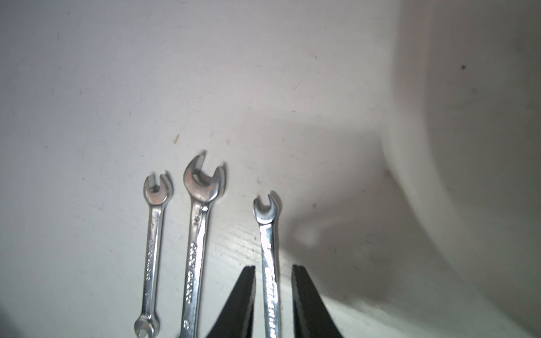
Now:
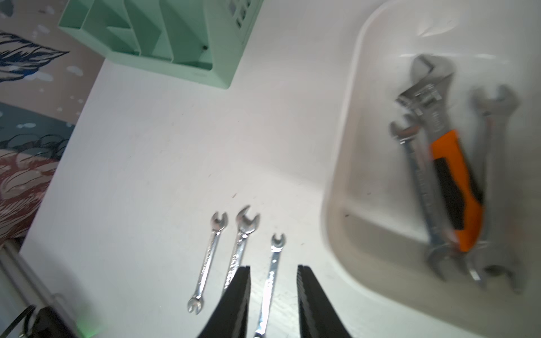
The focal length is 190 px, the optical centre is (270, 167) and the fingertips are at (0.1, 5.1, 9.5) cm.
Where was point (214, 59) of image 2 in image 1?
out of view
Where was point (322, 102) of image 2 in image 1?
out of view
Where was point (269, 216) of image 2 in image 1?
[243, 164]
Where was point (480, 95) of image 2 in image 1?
out of view
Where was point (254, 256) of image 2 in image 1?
[228, 237]
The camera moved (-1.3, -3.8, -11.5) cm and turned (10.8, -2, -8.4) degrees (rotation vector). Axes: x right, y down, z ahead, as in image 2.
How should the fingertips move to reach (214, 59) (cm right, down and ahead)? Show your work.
Same point in image 1: out of view, so can't triangulate
Estimated depth: about 25.2 cm
Right of the camera: about -7.5 cm
Down from the camera: about -13.4 cm
Offset = (right, down, depth) - fingertips = (-7.5, -13.4, 25.2) - (0.1, 5.1, 9.5) = (-7.6, -18.5, 15.7) cm
Between the fingers? no
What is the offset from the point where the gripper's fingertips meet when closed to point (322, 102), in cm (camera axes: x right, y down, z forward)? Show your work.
Same point in image 1: out of view, so can't triangulate
Estimated depth: about 24.2 cm
Right of the camera: about 6.6 cm
Down from the camera: about -7.7 cm
Offset = (right, down, depth) - fingertips = (6.6, -7.7, 24.2) - (0.1, 5.1, 9.5) = (6.5, -12.8, 14.7) cm
Between the fingers? no
